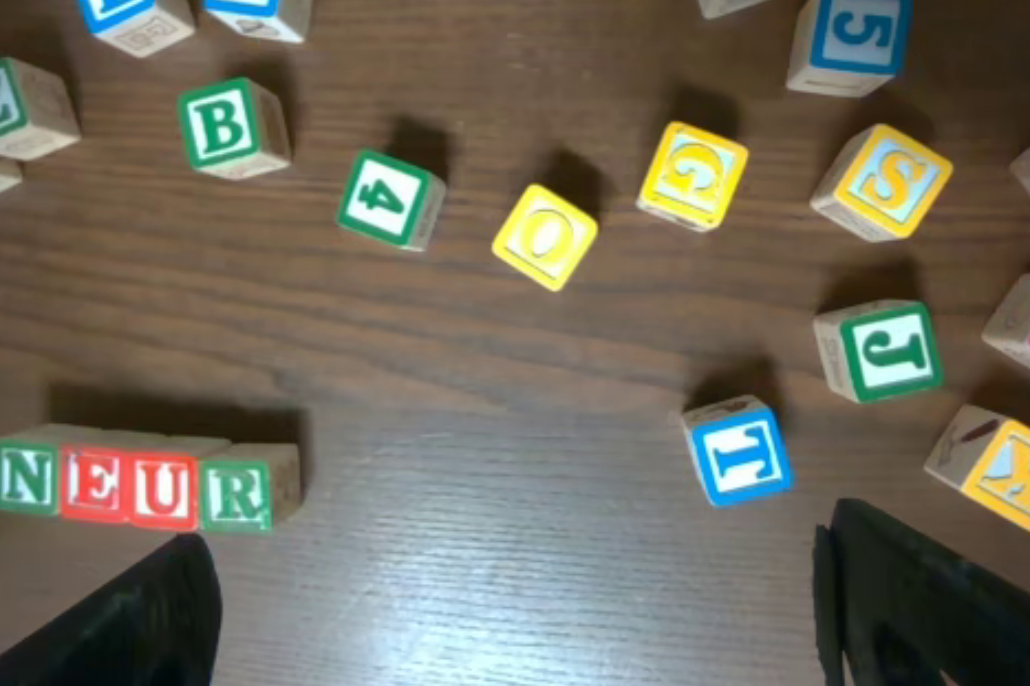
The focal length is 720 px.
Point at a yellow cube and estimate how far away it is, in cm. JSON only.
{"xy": [543, 239], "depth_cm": 26.0}
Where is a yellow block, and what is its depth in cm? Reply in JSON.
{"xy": [1024, 475], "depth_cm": 24.2}
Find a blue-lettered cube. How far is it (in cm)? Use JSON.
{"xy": [852, 25], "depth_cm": 24.3}
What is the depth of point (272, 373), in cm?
30.8
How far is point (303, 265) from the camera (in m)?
0.304
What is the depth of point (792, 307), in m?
0.279
